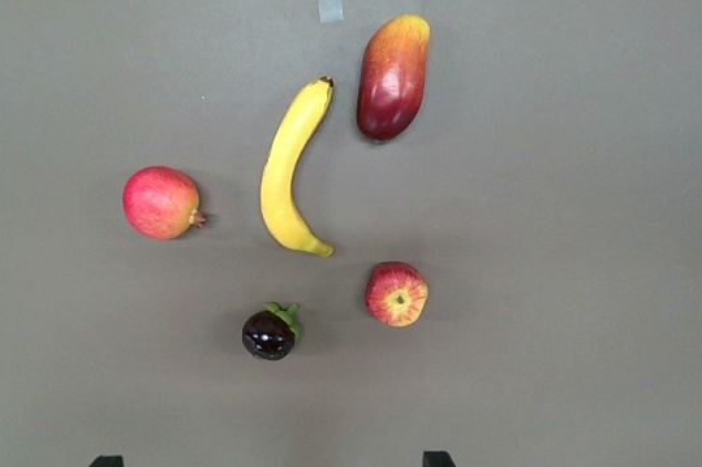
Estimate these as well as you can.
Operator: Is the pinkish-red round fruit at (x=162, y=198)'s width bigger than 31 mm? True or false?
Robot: True
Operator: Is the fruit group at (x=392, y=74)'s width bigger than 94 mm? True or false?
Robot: False
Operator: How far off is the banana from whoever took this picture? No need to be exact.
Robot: 545 mm
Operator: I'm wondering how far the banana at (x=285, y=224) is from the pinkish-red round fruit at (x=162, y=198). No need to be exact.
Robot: 130 mm
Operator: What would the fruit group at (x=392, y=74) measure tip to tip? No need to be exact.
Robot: 115 mm
